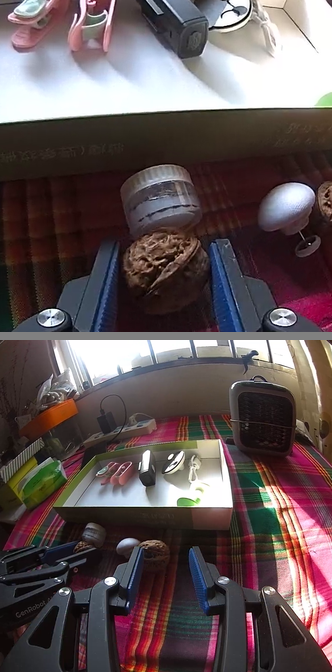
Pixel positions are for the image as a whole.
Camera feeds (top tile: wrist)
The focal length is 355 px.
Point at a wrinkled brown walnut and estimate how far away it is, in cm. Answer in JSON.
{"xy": [164, 278], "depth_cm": 10.4}
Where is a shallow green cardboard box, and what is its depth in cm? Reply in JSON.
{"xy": [106, 143], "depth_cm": 13.2}
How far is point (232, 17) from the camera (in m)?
0.212
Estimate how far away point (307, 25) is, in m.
0.243
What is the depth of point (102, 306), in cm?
8.4
